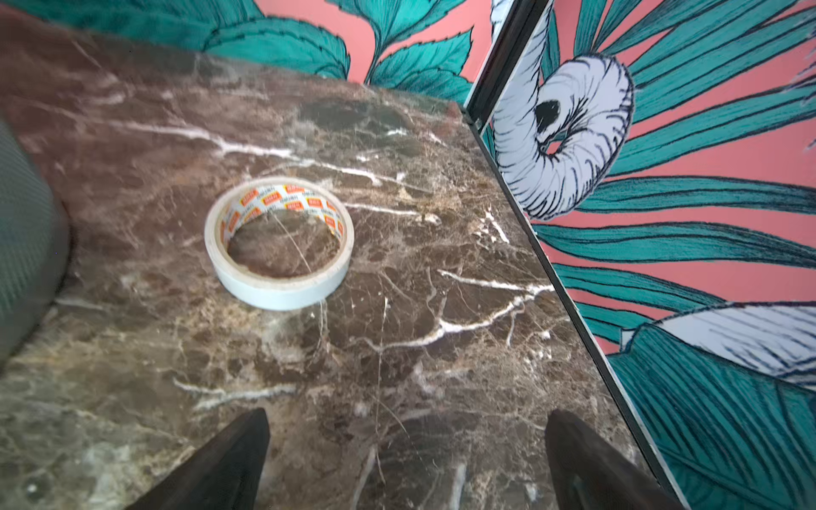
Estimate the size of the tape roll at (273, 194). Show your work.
Physical size ≈ 9.3 cm
Edges: (271, 177), (288, 309)
Size in pixels = √((288 - 271)² + (309 - 177)²) = 133 px
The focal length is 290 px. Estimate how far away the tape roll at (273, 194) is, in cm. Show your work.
Distance from the camera = focal length × physical size / size in pixels = 290 × 9.3 / 133 = 20.3 cm
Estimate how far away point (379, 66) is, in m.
0.399
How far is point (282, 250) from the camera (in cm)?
20.8
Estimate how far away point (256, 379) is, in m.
0.160
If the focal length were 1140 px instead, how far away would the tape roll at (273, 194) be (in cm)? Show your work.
Distance from the camera = focal length × physical size / size in pixels = 1140 × 9.3 / 133 = 79.7 cm
